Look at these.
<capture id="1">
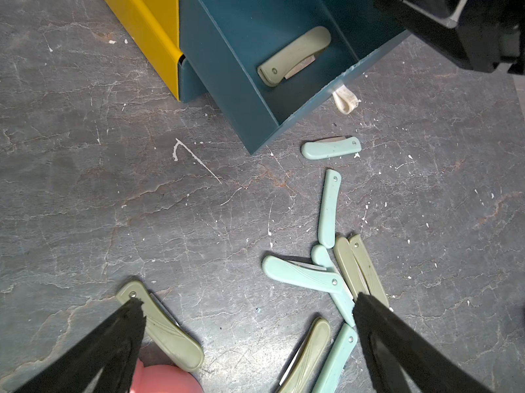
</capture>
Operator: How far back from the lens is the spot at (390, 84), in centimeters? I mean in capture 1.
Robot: 38.8 centimetres.
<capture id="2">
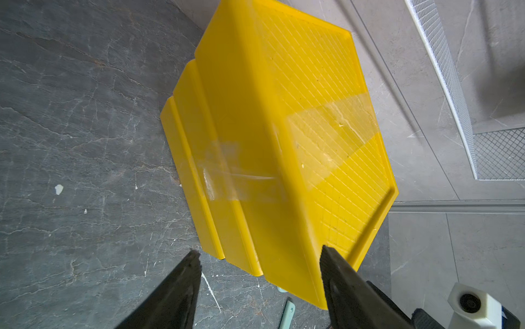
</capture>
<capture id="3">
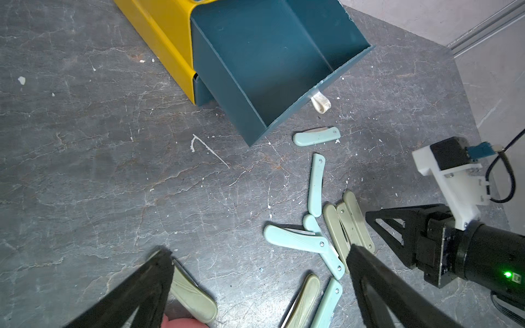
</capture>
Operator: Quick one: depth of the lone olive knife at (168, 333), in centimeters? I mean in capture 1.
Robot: 20.3 centimetres.
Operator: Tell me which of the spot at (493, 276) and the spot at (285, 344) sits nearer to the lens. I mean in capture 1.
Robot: The spot at (285, 344).
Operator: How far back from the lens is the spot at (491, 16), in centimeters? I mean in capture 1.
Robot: 9.2 centimetres.
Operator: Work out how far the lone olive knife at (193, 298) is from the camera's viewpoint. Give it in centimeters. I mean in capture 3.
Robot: 21.1 centimetres.
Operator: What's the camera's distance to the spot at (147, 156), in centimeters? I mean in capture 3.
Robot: 24.0 centimetres.
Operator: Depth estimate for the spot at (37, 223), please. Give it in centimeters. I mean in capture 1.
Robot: 18.8 centimetres.
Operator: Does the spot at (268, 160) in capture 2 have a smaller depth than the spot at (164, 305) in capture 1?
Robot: Yes.
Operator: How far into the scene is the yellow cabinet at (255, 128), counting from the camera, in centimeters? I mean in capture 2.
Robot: 13.1 centimetres.
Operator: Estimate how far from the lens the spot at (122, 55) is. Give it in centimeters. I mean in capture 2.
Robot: 26.7 centimetres.
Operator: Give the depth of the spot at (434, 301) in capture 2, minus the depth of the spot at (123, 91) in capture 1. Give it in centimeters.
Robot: 39.6 centimetres.
